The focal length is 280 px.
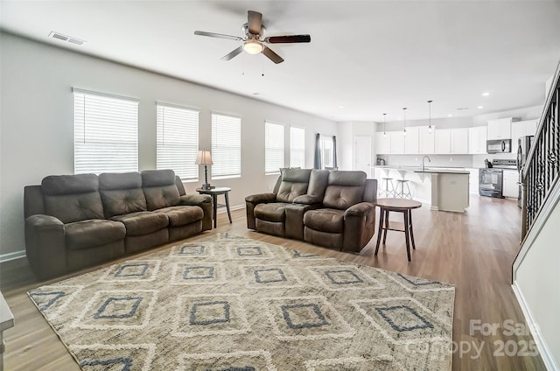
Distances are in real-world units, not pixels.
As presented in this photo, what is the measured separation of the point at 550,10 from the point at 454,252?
2.83 metres

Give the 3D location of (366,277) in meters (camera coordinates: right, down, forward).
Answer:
(0.89, 0.96, 2.89)

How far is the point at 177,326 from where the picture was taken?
2049 millimetres

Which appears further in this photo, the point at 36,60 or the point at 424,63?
the point at 424,63

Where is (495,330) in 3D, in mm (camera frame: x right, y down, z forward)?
(1572, 1056, 2029)

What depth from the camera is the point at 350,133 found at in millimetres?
11039

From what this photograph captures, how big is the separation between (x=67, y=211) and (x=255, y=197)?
257cm

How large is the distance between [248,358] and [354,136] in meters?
10.3

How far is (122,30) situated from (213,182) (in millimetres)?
3286

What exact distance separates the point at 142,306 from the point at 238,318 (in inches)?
33.1

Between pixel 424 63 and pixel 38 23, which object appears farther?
pixel 424 63

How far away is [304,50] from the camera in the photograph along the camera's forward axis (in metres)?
3.87

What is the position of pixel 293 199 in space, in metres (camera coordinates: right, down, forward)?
(0.23, 0.23, 4.77)

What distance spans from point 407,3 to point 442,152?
335 inches

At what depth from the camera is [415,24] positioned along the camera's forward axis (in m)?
3.13

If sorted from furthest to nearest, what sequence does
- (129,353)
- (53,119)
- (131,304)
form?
1. (53,119)
2. (131,304)
3. (129,353)

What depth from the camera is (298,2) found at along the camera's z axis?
8.90 ft

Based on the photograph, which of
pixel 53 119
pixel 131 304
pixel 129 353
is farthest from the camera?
pixel 53 119

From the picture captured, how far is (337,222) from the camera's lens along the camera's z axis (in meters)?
3.69

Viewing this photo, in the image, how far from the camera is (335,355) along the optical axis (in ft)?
5.74

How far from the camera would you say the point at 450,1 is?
2674 millimetres

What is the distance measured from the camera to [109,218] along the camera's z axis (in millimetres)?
3793

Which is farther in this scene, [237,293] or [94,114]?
[94,114]
